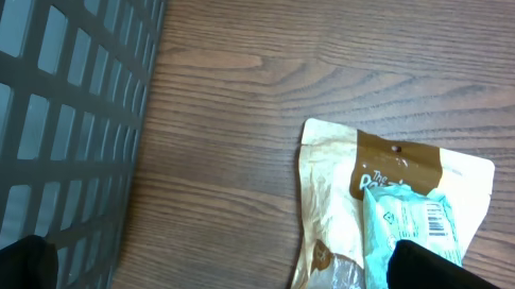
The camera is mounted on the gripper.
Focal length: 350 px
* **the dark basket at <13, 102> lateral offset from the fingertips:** Left: 70 millimetres.
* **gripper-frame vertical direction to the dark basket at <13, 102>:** Up.
